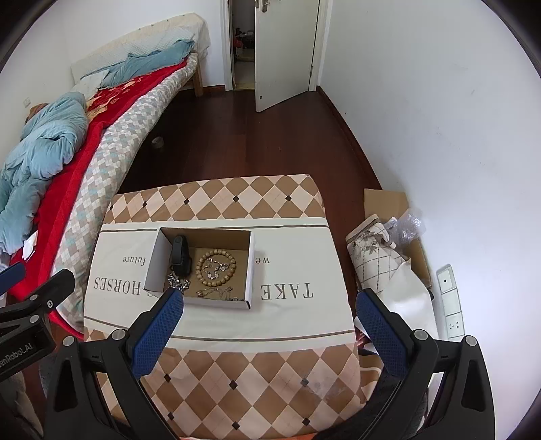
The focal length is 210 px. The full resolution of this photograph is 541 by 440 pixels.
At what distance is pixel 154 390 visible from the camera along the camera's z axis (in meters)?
0.251

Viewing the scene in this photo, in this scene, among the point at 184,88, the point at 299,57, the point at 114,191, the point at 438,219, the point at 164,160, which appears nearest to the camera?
the point at 114,191

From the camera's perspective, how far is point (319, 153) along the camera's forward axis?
125.9 centimetres

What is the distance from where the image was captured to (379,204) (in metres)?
0.754

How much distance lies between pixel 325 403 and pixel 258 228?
37.0cm

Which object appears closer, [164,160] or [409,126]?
[409,126]

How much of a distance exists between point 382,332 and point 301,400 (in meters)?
0.306

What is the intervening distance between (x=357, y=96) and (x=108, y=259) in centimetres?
154.1

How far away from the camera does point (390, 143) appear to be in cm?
87.1

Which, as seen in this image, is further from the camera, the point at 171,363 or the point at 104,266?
the point at 104,266

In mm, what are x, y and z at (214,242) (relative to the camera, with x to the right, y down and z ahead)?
(-103, 24, 385)

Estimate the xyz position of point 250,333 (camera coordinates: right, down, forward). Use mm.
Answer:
(-32, 178, 327)

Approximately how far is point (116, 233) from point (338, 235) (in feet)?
2.929

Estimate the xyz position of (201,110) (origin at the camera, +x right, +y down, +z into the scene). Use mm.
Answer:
(-603, -1056, 1555)

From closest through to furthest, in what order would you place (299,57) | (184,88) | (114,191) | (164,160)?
(114,191)
(164,160)
(299,57)
(184,88)

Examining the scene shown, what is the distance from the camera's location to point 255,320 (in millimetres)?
338

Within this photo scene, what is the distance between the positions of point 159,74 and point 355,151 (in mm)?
1444

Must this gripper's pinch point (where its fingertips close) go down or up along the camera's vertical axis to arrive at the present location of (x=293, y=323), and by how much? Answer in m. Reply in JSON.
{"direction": "down", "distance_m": 0.127}

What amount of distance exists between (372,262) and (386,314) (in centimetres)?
65.6

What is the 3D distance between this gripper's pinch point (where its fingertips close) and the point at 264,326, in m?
0.243

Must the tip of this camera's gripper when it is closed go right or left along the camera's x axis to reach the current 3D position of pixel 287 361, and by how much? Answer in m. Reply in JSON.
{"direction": "right", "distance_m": 0.030}

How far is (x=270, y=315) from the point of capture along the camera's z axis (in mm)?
345

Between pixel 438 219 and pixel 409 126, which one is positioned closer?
pixel 438 219

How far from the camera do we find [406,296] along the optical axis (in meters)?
0.585

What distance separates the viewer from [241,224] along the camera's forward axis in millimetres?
438

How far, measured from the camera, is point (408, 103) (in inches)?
25.57

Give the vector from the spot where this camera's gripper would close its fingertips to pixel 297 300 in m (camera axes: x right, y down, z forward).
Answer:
(0.049, 0.091, 0.230)
